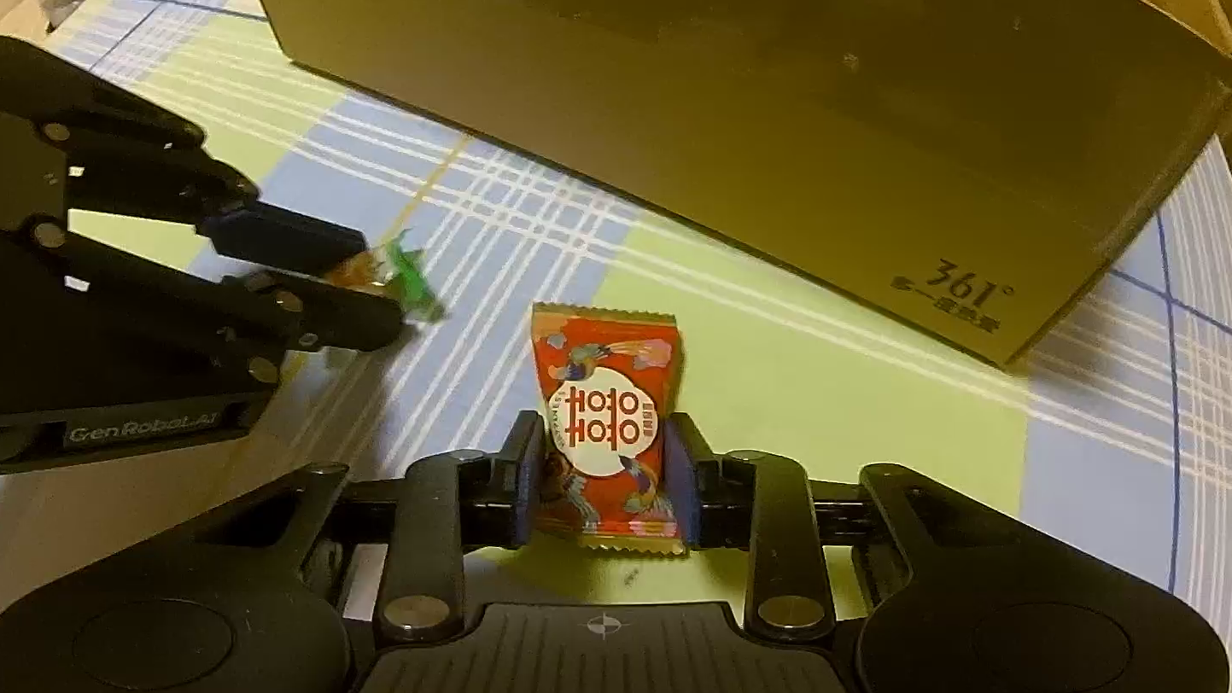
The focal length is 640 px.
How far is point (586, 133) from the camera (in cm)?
20.3
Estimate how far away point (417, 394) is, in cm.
18.2
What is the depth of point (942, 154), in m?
0.134
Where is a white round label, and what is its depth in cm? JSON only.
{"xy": [602, 417], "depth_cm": 14.2}
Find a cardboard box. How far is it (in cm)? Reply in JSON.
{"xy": [758, 2], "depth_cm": 13.1}
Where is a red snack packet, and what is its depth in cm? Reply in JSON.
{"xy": [606, 368], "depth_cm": 15.1}
